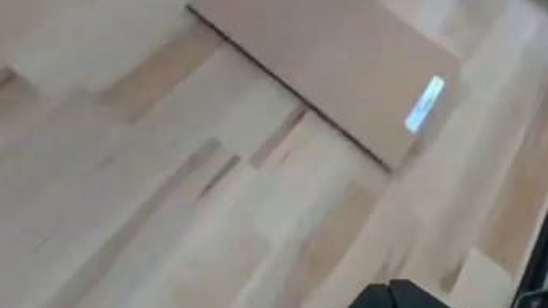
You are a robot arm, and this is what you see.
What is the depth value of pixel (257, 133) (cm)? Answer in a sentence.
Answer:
It's about 41.3 cm away.
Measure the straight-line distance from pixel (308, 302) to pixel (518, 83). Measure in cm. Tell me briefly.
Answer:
About 34.4 cm apart.
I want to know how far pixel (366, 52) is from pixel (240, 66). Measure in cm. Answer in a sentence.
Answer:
That's roughly 12.4 cm.
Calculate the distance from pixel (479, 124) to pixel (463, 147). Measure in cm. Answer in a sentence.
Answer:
They're about 3.7 cm apart.
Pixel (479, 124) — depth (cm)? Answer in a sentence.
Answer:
That's 48.8 cm.
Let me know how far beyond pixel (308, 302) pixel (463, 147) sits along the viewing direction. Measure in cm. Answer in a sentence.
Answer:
It's 11.2 cm deeper.
